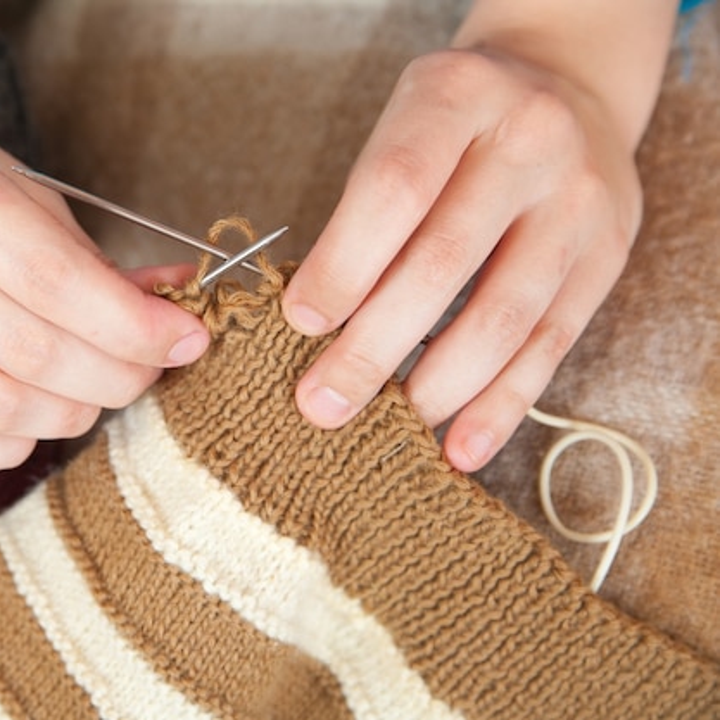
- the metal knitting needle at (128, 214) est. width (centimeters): 0.3
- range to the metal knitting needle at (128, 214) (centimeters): 40.3
